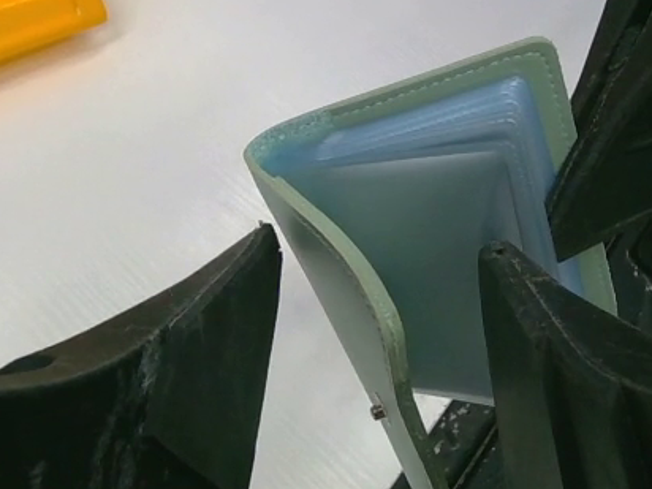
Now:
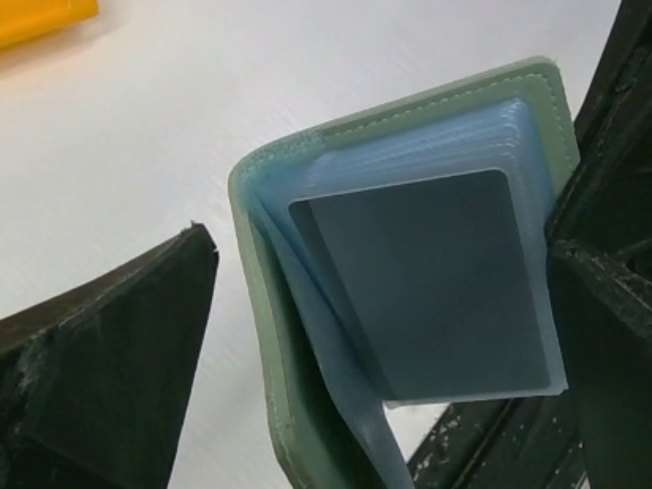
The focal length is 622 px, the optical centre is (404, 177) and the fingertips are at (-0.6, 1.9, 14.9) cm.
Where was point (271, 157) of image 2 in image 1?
[282, 137]
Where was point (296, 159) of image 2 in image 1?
[306, 138]
